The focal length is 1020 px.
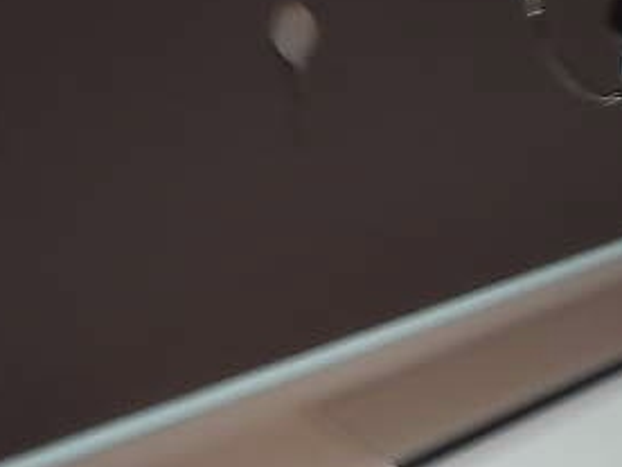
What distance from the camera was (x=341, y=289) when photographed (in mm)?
731

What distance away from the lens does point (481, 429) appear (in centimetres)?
69.5

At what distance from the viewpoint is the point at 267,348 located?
0.71m

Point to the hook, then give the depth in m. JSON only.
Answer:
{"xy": [294, 32], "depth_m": 0.628}

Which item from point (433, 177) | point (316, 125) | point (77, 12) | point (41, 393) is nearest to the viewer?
point (77, 12)

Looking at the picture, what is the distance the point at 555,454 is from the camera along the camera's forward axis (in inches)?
26.51

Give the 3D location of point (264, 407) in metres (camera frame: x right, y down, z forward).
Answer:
(-0.033, 0.122, 0.712)

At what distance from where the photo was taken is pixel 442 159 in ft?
2.46

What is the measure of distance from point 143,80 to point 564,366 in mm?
399

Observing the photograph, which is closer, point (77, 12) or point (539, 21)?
point (77, 12)

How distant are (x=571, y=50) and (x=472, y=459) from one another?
0.33 metres

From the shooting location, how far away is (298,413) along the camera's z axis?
0.70m

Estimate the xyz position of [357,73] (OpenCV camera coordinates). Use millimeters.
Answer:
(30, -102, 670)

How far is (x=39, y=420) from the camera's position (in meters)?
0.61

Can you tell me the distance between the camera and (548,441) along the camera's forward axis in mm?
687

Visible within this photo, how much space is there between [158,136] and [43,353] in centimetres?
14.0

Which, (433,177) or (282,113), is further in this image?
(433,177)
